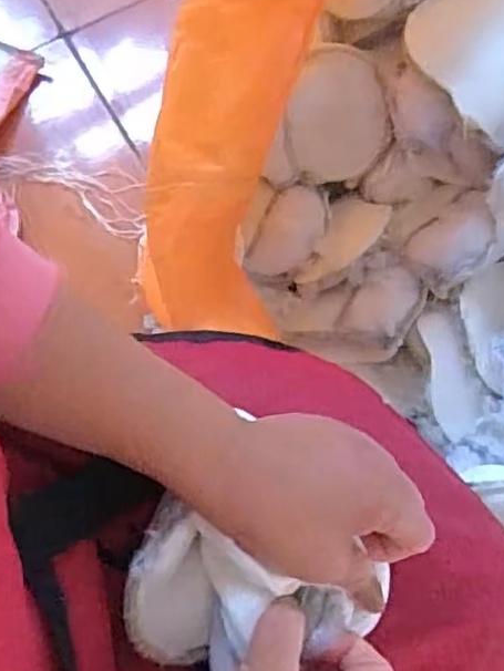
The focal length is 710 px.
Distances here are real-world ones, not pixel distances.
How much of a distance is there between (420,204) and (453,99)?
125mm

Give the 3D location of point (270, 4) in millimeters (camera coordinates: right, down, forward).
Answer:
(15, -262, 551)

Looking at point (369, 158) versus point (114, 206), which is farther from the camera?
point (114, 206)

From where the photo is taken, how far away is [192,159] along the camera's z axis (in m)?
0.577

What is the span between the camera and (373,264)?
765 mm

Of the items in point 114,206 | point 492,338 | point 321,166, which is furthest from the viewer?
point 114,206

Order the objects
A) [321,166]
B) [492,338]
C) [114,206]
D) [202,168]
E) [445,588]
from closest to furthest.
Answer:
[445,588] → [202,168] → [492,338] → [321,166] → [114,206]

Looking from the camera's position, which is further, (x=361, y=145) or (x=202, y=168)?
(x=361, y=145)

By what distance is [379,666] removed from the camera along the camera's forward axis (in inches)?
13.59

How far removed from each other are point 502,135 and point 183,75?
0.298m

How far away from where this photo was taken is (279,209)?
793 mm

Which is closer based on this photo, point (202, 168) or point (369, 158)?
point (202, 168)

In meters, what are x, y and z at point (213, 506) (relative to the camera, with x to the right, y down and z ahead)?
(-0.018, 0.082, 0.344)

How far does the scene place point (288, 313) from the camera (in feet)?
2.654

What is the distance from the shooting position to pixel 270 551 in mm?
345

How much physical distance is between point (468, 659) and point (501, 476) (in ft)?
0.784

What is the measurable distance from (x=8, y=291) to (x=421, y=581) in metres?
0.280

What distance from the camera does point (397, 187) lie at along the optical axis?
2.545 feet

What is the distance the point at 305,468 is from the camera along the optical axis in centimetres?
34.9

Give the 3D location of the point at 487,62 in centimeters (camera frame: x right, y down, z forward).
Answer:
(22.1, -25.6, 65.0)

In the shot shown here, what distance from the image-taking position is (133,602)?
0.348 meters

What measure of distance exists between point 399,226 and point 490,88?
0.167 meters

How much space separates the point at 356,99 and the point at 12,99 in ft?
1.610
